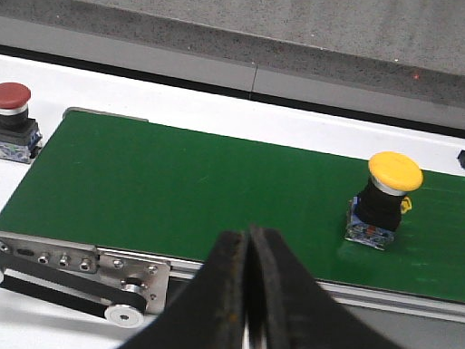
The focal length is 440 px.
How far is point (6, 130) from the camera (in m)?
0.436
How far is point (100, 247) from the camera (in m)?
0.315
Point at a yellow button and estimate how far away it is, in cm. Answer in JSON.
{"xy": [394, 169], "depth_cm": 32.3}
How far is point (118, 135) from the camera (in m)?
0.408
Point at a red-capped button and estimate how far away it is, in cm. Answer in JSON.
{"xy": [5, 95], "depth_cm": 42.0}
